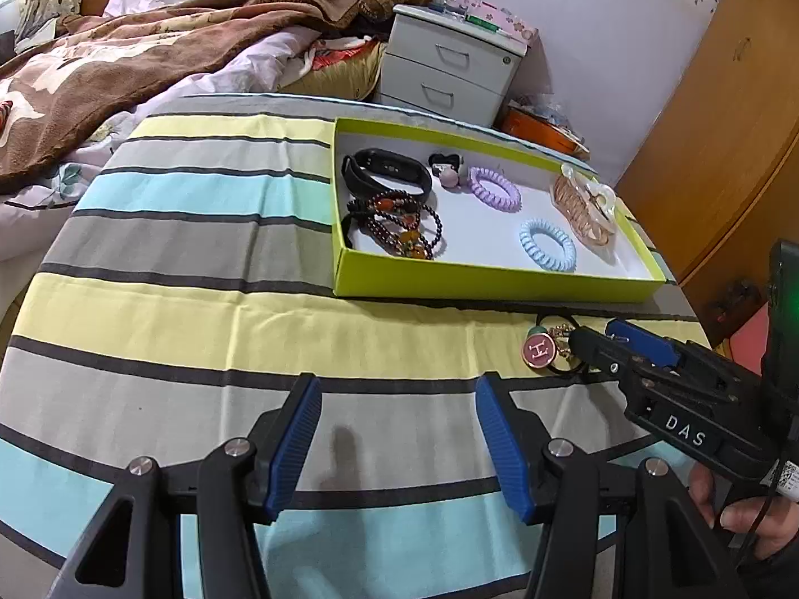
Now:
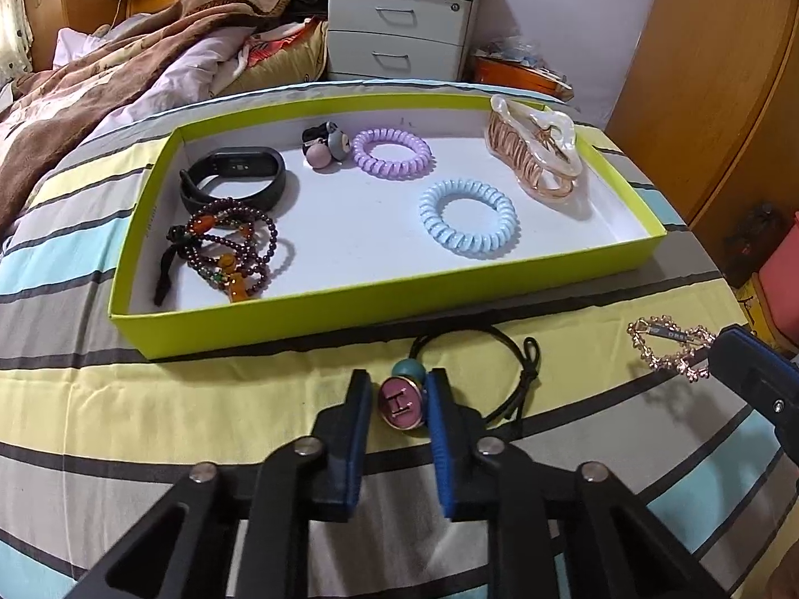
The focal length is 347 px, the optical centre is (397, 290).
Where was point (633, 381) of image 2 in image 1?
hidden
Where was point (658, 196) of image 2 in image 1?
[660, 258]
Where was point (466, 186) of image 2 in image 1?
[545, 226]
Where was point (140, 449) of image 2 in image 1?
[333, 366]
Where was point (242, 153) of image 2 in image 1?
[398, 158]
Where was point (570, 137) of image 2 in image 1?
[612, 206]
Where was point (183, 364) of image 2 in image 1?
[369, 303]
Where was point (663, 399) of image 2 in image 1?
hidden
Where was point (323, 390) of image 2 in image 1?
[478, 335]
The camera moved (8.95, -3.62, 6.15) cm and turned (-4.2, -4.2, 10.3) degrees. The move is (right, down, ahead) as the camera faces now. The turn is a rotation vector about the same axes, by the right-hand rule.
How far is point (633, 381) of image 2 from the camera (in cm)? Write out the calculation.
Match in image 1: hidden, so can't triangulate
Estimated depth ≈ 13.7 cm
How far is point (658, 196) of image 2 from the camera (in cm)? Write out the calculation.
Match in image 1: (660, 258)
Lens distortion: too large to triangulate
Estimated depth ≈ 24.2 cm
